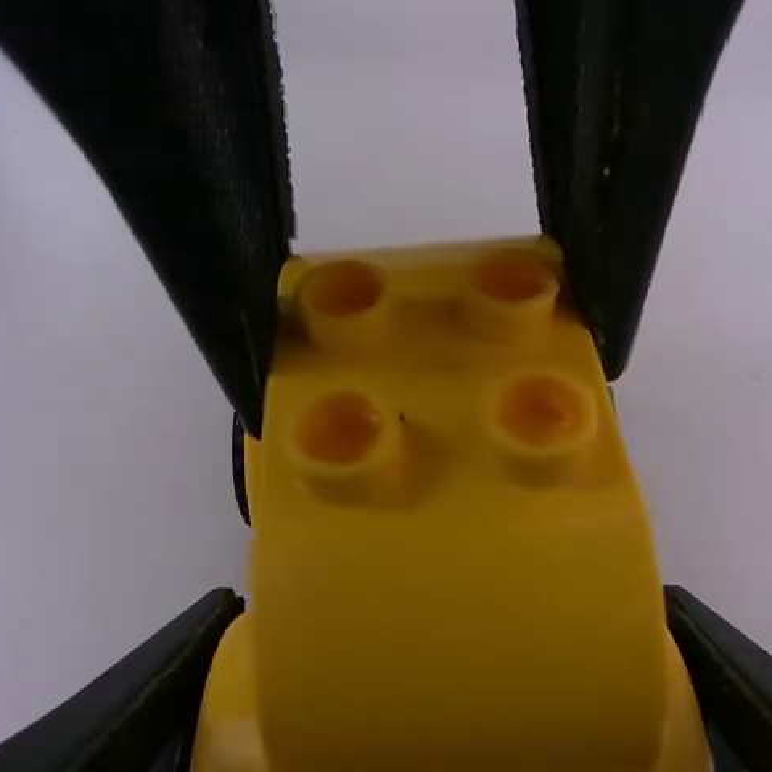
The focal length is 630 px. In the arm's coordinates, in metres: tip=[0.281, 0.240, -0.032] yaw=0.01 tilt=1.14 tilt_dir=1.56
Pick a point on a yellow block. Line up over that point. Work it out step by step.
Yellow block: pixel (455, 611)
Spot straight below the gripper: (450, 624)
Offset right in the picture ≈ -0.002 m
Offset up in the picture ≈ -0.014 m (measured parallel to the ground, though from here the point appears above the landing spot)
Picture right, in the arm's axes = (cos(yaw), sin(yaw)) = (cos(0.01), sin(0.01)) = (1.000, 0.010)
Picture up, in the arm's axes = (-sin(yaw), cos(yaw)) = (-0.010, 1.000)
Move = offset right * picture right + offset up * picture up = -0.002 * (1.000, 0.010) + (-0.014) * (-0.010, 1.000) = (-0.002, -0.014) m
Goal = tip + move = (0.281, 0.240) + (-0.002, -0.014) = (0.279, 0.226) m
Distance to move = sqrt((-0.002)^2 + (-0.014)^2) = 0.014 m
Already lined up (within 0.02 m)? 0.014 < 0.02, so yes
